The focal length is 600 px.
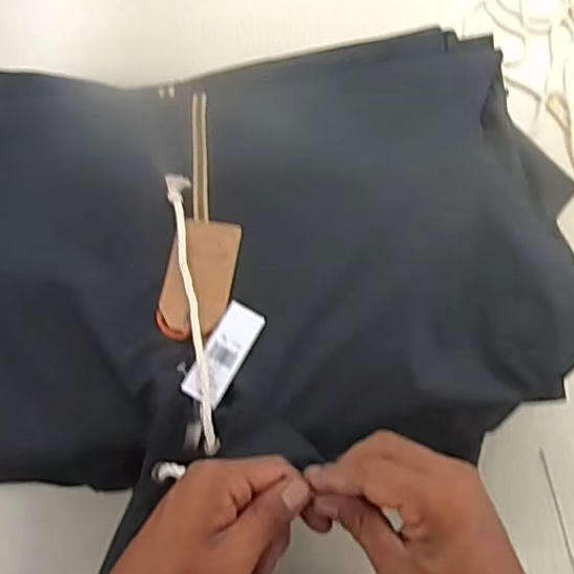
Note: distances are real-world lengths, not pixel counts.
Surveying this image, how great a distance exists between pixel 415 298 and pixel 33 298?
0.329 m

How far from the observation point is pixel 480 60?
1.848 ft

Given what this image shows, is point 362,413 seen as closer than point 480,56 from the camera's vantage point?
Yes

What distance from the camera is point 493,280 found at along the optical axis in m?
0.503

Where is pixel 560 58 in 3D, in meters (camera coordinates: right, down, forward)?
(0.375, -0.315, 0.787)

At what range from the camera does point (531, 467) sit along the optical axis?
2.085 ft

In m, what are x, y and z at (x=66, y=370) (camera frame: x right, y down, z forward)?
(-0.191, 0.068, 0.538)

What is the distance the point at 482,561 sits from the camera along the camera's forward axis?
12.99 inches

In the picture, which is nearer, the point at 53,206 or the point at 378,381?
the point at 378,381

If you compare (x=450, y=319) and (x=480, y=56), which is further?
(x=480, y=56)

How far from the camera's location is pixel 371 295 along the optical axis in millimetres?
506

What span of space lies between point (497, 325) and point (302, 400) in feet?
0.557

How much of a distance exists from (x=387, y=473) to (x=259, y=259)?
0.235m

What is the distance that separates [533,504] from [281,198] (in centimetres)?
38.5

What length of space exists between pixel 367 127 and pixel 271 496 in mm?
325

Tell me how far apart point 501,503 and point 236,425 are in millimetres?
294

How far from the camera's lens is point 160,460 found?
1.654 ft

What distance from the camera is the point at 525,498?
629 millimetres

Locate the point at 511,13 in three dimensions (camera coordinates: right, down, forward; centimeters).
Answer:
(32.2, -39.4, 81.3)

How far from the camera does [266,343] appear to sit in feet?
1.700

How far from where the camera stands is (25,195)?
567 mm
